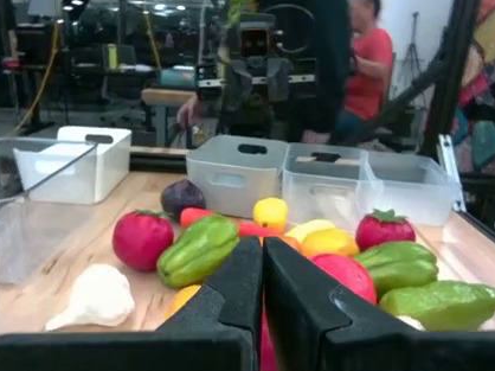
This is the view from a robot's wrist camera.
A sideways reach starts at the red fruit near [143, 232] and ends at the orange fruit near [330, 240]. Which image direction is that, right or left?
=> right
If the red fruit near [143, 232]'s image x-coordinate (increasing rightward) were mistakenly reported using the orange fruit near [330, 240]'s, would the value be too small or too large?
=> too large
